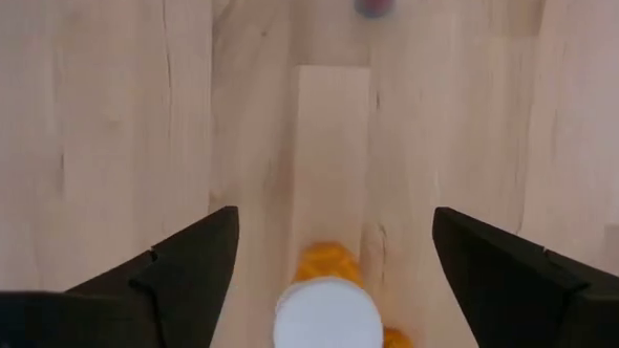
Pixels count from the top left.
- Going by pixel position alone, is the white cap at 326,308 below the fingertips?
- yes
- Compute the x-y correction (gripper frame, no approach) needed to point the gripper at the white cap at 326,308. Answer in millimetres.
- left: 3 millimetres, then down: 48 millimetres
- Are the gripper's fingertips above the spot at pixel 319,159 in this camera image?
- no
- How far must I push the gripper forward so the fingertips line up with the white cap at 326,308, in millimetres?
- roughly 11 millimetres
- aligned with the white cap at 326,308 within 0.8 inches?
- no
